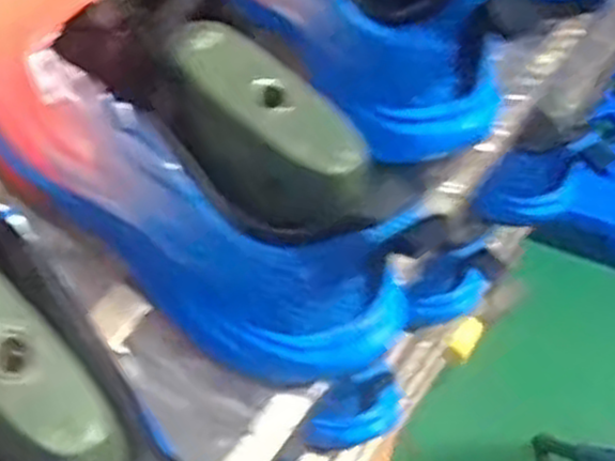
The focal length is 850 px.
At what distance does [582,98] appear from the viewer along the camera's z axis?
2.620 ft

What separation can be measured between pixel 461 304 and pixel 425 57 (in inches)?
10.40

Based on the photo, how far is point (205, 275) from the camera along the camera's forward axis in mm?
347

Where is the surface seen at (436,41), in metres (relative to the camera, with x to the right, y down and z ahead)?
(0.054, -0.082, 0.379)

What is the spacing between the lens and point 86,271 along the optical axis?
0.402m

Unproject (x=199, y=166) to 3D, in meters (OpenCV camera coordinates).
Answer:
(-0.042, -0.024, 0.319)

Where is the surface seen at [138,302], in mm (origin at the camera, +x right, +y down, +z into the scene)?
(-80, 34, 392)

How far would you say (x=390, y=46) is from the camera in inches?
15.18

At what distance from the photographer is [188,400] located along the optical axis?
1.228 ft

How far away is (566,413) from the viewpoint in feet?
5.605

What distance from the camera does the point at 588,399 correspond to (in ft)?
5.516

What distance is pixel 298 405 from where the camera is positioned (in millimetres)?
372

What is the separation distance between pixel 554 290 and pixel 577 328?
0.088 meters

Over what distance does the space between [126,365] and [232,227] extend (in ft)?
0.321

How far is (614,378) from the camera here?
164.8 cm
